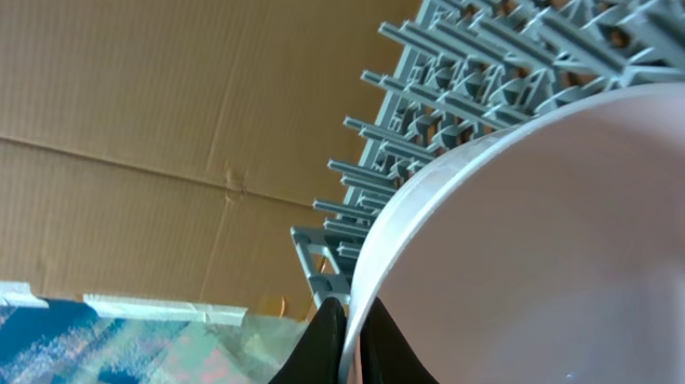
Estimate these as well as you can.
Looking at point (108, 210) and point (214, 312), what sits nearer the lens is point (108, 210).
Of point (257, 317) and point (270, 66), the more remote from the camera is point (257, 317).
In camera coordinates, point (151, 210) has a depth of 47.7 cm.
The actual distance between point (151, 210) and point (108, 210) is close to 5.1 cm.
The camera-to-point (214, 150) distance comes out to 47.6 cm.
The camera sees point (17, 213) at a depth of 42.9 cm.
